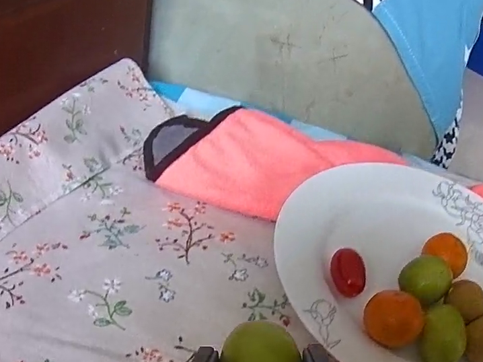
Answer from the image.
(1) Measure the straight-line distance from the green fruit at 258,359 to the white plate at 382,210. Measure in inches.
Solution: Roughly 9.4 inches.
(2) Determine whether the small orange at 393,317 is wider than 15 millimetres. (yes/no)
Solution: Yes
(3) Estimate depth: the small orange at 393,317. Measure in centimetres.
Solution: It's 25.6 centimetres away.
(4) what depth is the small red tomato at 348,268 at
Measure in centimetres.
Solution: Looks like 28.7 centimetres.
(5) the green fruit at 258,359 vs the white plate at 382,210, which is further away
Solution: The white plate is deeper.
